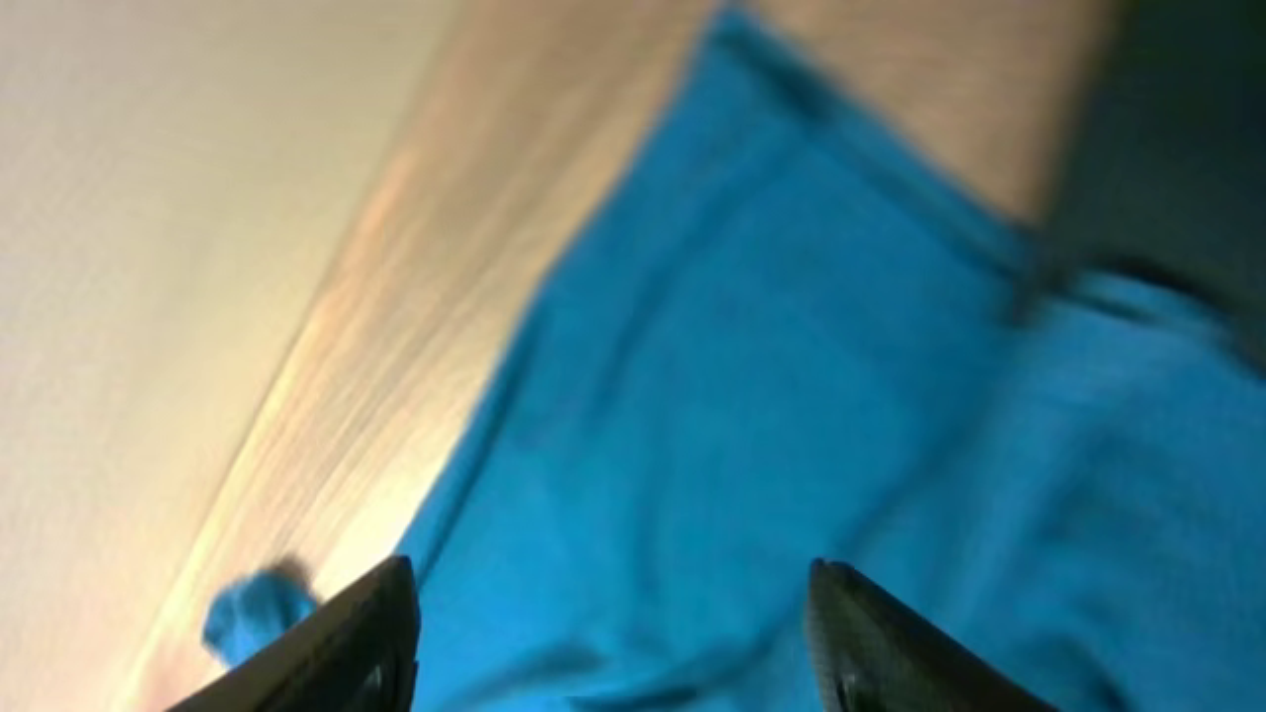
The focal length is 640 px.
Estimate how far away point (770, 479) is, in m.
0.280
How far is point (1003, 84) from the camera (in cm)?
23.0
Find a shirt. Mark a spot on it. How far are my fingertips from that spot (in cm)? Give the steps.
Where the fingertips would meet: at (625, 589), depth ≈ 9.5 cm
Shirt: at (752, 396), depth ≈ 28.4 cm
Forward = object depth − fingertip depth = 28.4 − 9.5 = 18.9 cm
Right of the fingertips ≈ 5.6 cm
Down from the fingertips ≈ -1.6 cm
Straight-line distance = √(forward² + right² + down²) = √(18.9² + 5.6² + (-1.6)²) = 19.8 cm
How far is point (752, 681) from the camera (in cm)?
28.6
